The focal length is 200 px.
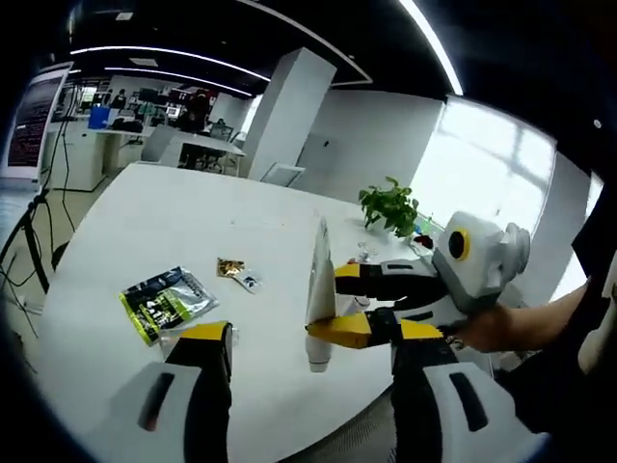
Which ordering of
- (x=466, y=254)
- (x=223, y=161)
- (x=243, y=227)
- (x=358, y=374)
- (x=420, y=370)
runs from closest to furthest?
(x=420, y=370)
(x=466, y=254)
(x=358, y=374)
(x=243, y=227)
(x=223, y=161)

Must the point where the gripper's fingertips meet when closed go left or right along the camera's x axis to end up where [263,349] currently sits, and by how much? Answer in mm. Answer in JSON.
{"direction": "left", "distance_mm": 76}

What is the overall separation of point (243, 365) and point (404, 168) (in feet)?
9.386

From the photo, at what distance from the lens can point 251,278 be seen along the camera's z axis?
1.379ft

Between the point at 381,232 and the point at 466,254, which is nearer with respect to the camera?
the point at 466,254

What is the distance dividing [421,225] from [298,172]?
1.202 m

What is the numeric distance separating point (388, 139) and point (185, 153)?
3256 millimetres

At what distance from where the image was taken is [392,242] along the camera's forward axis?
115.6 cm

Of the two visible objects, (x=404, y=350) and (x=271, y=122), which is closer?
(x=404, y=350)

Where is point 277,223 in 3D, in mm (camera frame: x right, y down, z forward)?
(-133, -28, 743)

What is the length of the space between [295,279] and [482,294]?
1.376 ft

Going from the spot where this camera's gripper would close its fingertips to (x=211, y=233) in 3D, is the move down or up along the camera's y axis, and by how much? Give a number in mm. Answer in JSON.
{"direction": "up", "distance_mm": 42}

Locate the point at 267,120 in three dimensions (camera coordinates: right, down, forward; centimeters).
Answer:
(-65.7, -158.5, 256.3)

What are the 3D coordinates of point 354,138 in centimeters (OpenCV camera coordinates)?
(68.1, -154.0, 310.8)

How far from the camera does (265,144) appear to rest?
273.8cm

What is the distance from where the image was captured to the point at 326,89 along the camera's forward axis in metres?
2.738

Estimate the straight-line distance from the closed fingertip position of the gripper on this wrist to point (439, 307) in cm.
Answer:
11.1

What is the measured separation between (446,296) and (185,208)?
68.2 centimetres

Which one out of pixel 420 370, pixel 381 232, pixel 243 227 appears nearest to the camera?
pixel 420 370

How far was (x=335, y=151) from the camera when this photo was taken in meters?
3.381

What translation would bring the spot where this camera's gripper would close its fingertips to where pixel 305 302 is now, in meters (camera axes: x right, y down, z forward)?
(-0.015, 0.105, 0.300)

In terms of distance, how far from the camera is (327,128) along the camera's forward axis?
3533mm

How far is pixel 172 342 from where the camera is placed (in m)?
0.189

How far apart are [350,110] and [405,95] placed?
107.0cm

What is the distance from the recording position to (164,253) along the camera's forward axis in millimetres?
356

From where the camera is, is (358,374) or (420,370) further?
(358,374)

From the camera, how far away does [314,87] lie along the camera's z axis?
2607 mm
